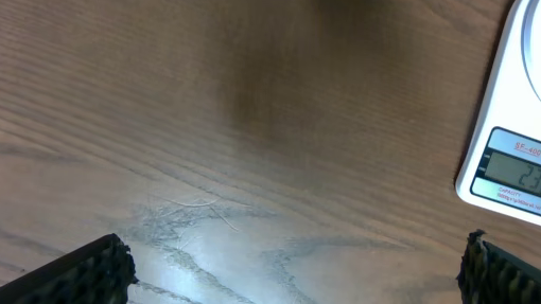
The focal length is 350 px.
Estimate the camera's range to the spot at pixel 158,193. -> roughly 25.9cm
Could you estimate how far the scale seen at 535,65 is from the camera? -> roughly 23.2cm
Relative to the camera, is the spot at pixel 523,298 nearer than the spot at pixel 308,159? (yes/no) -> yes
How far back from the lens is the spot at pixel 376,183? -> roughly 26.4cm
